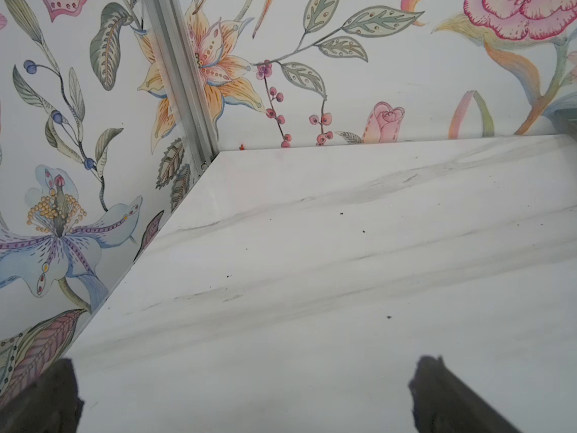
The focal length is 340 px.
> closer one? the point at (83, 223) / the point at (398, 28)
the point at (83, 223)
> Distance of the point at (423, 342) from the lens?
245 millimeters
> Tell me: the point at (271, 52) or the point at (488, 325), which is nearer the camera?
the point at (488, 325)
> Where along the depth axis is the point at (228, 35), counting from the camera?
458 millimeters
> Any idea how far the point at (228, 35) is from the point at (398, 28)?
223 millimeters
> What distance is the point at (249, 59) from the camera at?
472 millimeters
> Between the point at (423, 342) and the point at (83, 223), how far is it?
337 millimeters
